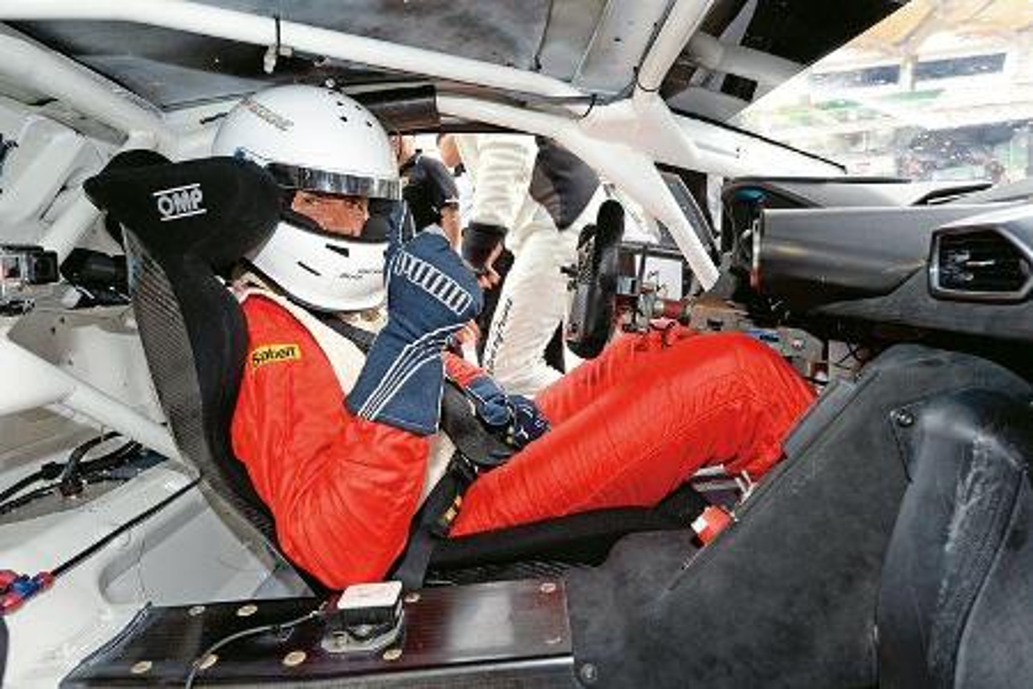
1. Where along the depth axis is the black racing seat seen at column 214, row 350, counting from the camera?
Its depth is about 1.29 m.
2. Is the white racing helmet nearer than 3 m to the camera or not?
Yes.
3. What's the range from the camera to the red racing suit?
Looks like 1.45 m.
